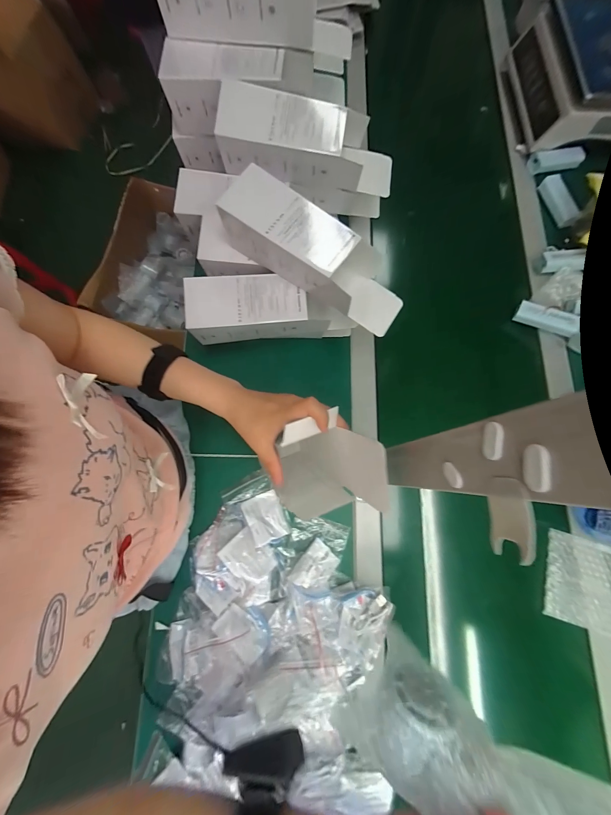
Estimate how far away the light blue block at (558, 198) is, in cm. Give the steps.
Edge pixels: (545, 176), (572, 225)
Physical size ≈ 11.1 cm
Size in pixels = √((572 - 545)² + (225 - 176)²) = 56 px
Focal length ≈ 300 px
Depth = focal length · physical size / size in pixels = 300 · 11.1 / 56 = 59.5 cm
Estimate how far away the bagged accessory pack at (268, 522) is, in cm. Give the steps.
Edge pixels: (257, 495), (275, 540)
Physical size ≈ 7.5 cm
Size in pixels = √((275 - 257)² + (540 - 495)²) = 48 px
Depth = focal length · physical size / size in pixels = 300 · 7.5 / 48 = 46.9 cm
